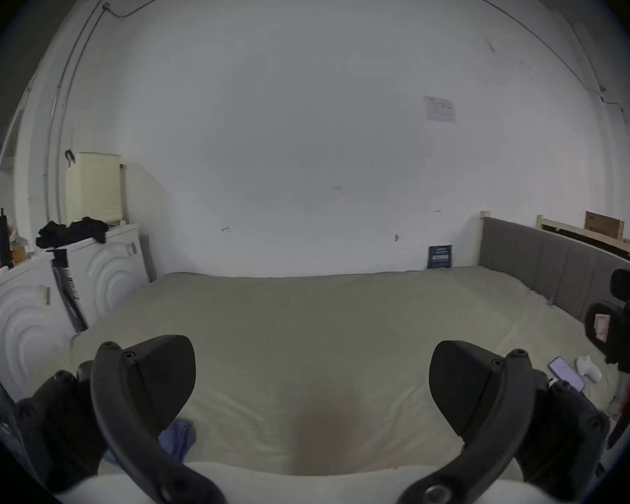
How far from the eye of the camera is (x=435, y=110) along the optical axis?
927 millimetres

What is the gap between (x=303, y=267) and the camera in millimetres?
1185

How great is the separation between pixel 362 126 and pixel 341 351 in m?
1.06

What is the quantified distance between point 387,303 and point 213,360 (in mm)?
649

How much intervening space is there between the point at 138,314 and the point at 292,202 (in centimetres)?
92.6

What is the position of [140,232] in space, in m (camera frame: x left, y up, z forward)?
(1.221, 0.117, 1.133)

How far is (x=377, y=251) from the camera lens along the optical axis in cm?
115.9

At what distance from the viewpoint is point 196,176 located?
1040mm

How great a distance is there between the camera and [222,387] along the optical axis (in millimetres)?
414

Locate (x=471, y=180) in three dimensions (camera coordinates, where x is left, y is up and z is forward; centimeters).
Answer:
(-99.3, 43.8, 103.6)

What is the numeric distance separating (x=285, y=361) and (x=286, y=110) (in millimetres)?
1138

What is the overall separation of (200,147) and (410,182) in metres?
1.22

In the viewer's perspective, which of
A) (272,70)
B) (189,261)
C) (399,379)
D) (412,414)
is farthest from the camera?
(189,261)

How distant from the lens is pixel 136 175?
40.20 inches

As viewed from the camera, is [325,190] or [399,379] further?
[325,190]

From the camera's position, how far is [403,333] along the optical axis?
600 millimetres

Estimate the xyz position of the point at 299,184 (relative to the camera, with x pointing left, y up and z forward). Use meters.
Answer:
(0.080, 0.352, 1.062)

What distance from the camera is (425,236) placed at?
1.14 m

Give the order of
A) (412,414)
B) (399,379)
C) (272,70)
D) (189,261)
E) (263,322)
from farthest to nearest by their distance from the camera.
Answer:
(189,261) > (272,70) > (263,322) > (399,379) > (412,414)

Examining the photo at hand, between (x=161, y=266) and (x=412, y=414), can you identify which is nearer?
(x=412, y=414)

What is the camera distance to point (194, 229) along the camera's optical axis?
1130 millimetres

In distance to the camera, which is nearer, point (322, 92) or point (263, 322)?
point (263, 322)

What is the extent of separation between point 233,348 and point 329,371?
28.8 cm
